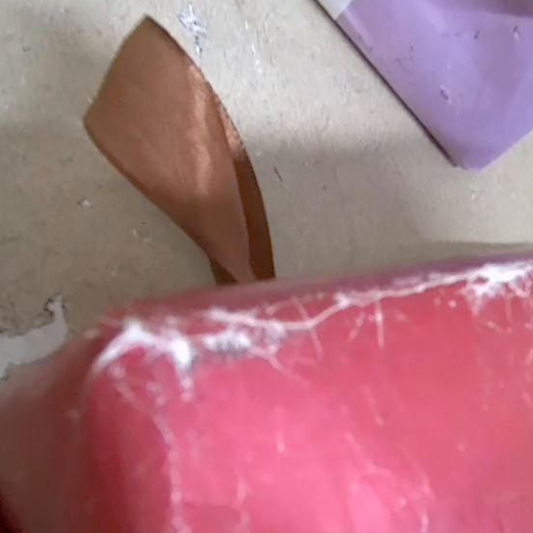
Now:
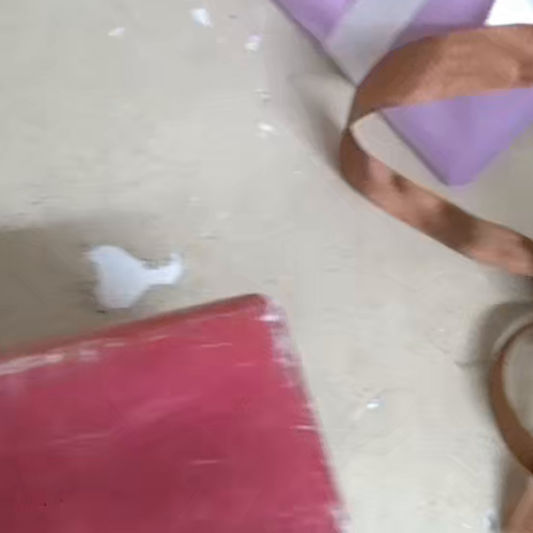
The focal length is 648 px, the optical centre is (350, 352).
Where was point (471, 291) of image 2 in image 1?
hidden
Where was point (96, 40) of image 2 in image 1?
out of view
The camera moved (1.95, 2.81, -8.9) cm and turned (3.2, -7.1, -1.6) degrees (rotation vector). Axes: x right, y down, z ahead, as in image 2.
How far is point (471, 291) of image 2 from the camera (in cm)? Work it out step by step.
Match in image 1: hidden, so can't triangulate
Depth: about 29.6 cm
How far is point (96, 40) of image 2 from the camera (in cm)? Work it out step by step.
Match in image 1: out of view, so can't triangulate
Depth: about 23.0 cm
